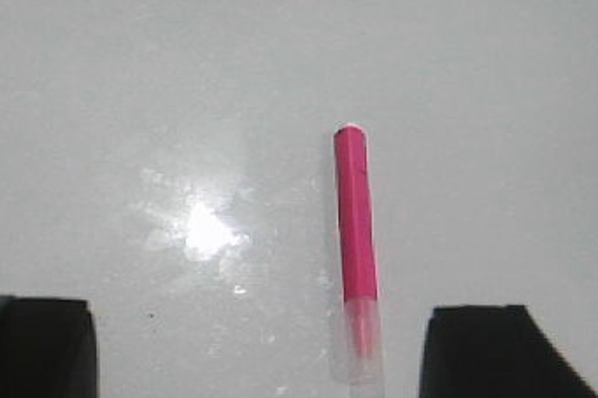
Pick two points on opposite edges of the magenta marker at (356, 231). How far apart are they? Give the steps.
True size ~ 12.5 cm
Edges: (349, 125), (366, 382)
Size in the image = sqrt((366 - 349)**2 + (382 - 125)**2) = 258 px
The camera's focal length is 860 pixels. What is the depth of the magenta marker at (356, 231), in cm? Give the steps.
Depth = focal length * true size / size in the image = 860 * 12.5 / 258 = 41.7 cm
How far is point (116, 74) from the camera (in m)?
0.47
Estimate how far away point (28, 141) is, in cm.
44.5
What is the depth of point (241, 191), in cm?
42.6
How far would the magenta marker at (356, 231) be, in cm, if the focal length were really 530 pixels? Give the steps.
Depth = focal length * true size / size in the image = 530 * 12.5 / 258 = 25.7 cm
